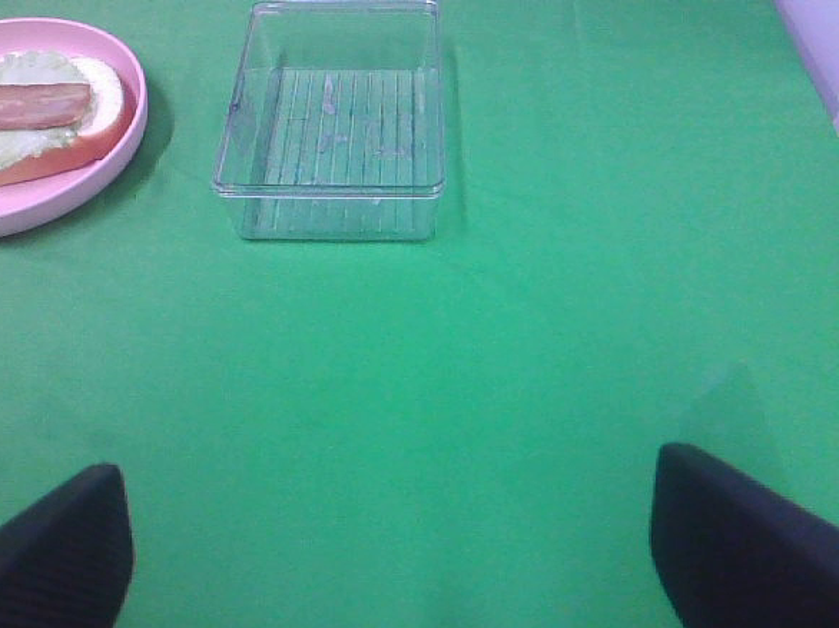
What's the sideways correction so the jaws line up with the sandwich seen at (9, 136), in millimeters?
left 229 millimeters
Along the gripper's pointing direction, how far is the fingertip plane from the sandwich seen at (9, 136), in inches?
14.8 inches
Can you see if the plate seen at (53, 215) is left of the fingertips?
yes
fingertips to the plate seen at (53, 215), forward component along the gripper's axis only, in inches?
13.4 inches
